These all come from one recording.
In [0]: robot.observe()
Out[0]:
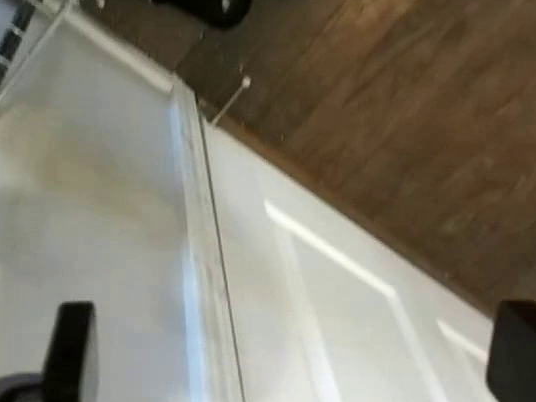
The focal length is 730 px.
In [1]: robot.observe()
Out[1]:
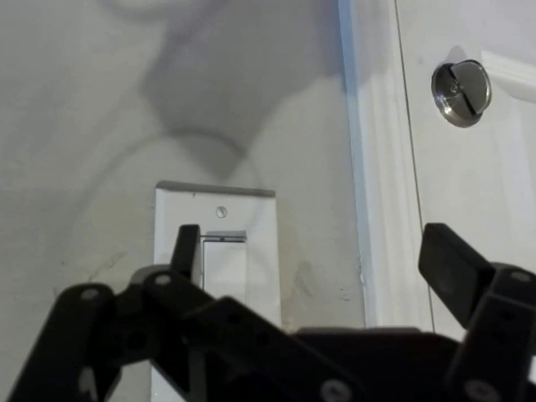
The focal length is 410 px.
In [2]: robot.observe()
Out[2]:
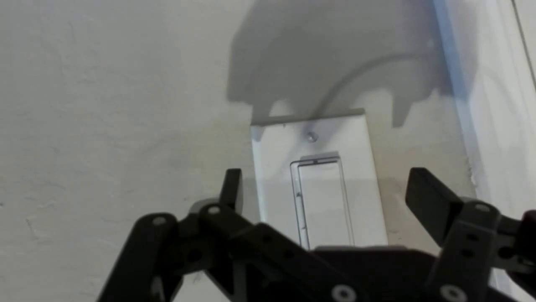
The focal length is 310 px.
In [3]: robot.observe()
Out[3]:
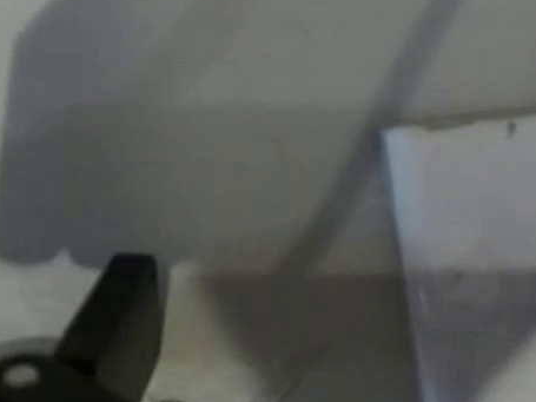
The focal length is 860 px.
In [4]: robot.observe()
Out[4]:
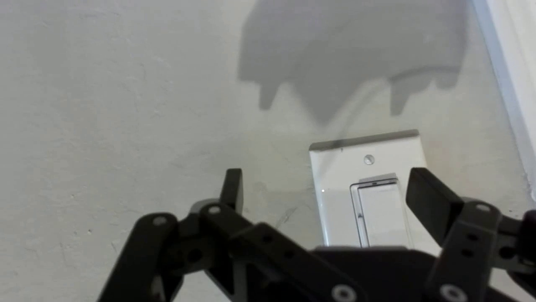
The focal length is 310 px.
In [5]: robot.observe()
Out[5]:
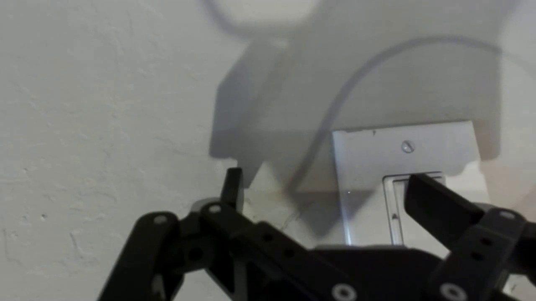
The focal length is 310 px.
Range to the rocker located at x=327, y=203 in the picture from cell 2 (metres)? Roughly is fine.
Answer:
0.2 m
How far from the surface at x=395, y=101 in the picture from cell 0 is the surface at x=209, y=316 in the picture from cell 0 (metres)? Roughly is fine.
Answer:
0.8 m
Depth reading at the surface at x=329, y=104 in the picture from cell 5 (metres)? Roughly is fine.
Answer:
0.2 m
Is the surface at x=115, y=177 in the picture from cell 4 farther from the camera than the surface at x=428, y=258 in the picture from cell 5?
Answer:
Yes
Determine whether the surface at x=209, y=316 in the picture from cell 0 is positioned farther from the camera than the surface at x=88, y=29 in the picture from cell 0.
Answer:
No
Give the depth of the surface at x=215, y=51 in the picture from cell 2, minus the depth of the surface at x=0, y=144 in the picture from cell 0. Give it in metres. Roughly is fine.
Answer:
-0.5 m
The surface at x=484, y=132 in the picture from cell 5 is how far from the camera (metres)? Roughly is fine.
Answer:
0.2 m
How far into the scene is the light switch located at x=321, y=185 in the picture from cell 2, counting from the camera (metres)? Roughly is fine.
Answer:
0.2 m
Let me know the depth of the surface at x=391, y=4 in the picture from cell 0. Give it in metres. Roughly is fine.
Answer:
1.3 m
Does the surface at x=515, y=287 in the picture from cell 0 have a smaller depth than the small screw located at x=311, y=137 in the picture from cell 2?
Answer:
No
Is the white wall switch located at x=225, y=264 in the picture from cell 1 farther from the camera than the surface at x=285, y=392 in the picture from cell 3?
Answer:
Yes
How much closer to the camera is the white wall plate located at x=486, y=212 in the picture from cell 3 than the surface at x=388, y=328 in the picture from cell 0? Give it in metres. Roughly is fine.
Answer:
1.0 m
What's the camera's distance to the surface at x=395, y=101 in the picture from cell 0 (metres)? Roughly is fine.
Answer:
1.4 m
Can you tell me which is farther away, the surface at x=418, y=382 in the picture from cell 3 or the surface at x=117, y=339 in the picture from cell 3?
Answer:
The surface at x=418, y=382 in the picture from cell 3
